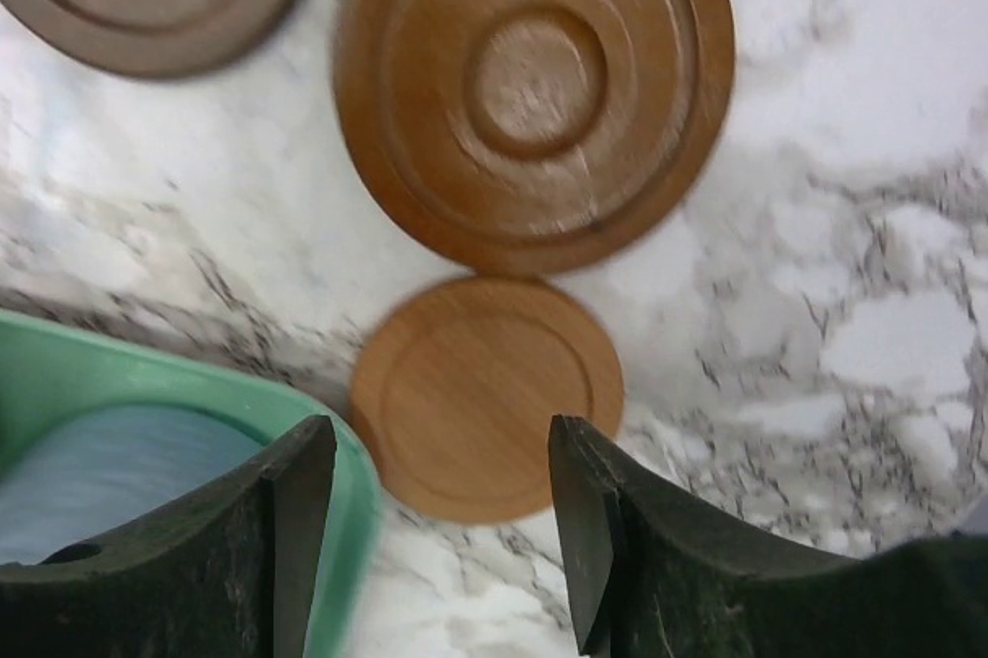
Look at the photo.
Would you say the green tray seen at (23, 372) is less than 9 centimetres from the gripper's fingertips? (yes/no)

no

